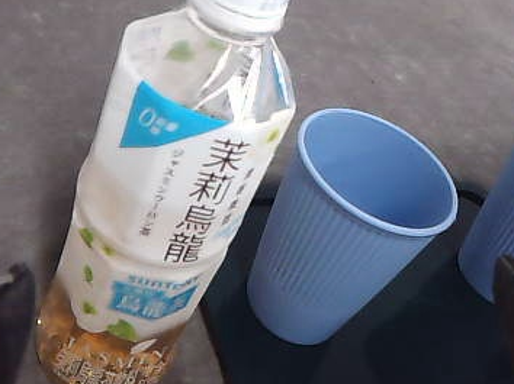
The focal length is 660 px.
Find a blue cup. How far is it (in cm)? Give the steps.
Pixel: (366, 196)
Endpoints: (248, 293), (413, 138)
Size in the image = sqrt((413 - 248)^2 + (293 - 138)^2) = 226 px
Physical size ≈ 12.1 cm
Distance from the camera = focal length * physical size / size in the image = 660 * 12.1 / 226 = 35.3 cm
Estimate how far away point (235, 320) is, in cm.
35.1
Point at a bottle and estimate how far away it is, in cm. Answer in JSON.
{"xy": [199, 105], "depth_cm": 20.0}
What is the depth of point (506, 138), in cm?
62.3
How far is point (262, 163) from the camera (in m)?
0.224
